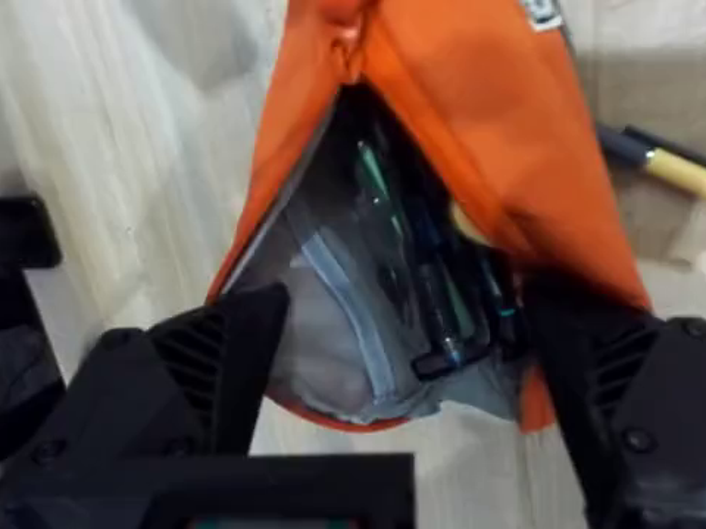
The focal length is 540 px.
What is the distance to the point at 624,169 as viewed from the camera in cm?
20.5

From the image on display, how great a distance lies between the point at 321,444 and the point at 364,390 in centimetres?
10.9

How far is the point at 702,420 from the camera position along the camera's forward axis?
0.10 m

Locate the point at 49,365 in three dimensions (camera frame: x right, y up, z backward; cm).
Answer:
(-93.2, -31.1, -175.7)

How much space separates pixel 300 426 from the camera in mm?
324

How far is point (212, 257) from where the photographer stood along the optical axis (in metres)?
0.31

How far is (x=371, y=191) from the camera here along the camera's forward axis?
0.759 ft

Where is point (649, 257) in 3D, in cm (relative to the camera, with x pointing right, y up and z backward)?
(12.2, 0.3, -21.2)

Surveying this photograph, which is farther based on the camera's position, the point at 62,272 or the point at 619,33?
the point at 62,272

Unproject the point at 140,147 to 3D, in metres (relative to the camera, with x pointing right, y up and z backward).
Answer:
(-0.113, 0.063, -0.300)

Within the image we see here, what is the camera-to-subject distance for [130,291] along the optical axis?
1.120 ft

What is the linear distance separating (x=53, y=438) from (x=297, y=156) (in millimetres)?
114

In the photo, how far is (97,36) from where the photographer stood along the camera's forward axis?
0.940 feet

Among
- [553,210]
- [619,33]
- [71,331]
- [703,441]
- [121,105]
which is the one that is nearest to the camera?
[703,441]

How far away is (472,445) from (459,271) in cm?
10.7

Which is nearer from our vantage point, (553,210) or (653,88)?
(553,210)

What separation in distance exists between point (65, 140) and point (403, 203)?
0.21 metres

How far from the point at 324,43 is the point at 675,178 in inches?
5.43

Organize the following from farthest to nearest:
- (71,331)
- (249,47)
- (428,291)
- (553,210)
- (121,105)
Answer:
(71,331), (121,105), (249,47), (428,291), (553,210)

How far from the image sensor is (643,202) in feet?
0.68

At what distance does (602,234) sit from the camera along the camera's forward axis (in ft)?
0.55

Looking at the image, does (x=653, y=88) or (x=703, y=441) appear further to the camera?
(x=653, y=88)

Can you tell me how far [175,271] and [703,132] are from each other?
27.2cm
